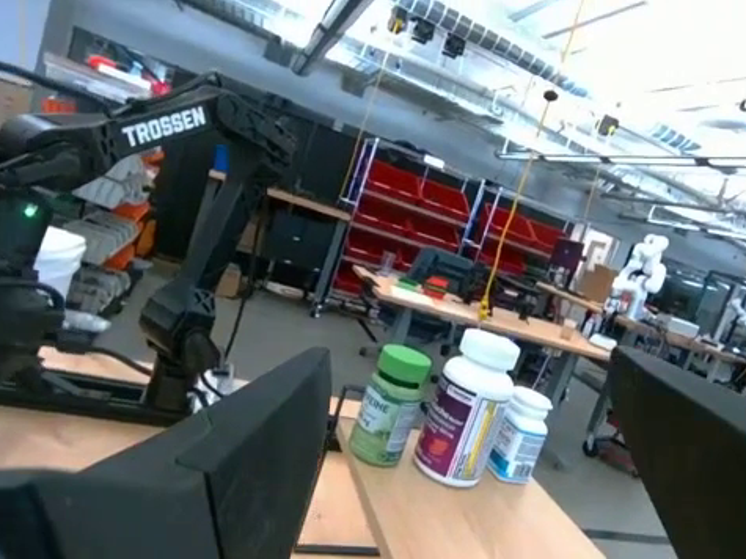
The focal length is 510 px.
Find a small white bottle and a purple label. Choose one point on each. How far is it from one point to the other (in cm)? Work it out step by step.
Small white bottle: pixel (520, 438), depth ≈ 47.6 cm
Purple label: pixel (440, 440), depth ≈ 43.6 cm
Difference across the image ≈ 7.8 cm
Depth difference = 47.6 - 43.6 = 4.0 cm
Total distance = √(difference across the image² + depth difference²) = √(7.8² + 4.0²) = 8.8 cm
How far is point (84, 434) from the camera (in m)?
0.57
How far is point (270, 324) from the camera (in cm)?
380.7
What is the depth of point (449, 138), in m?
5.01
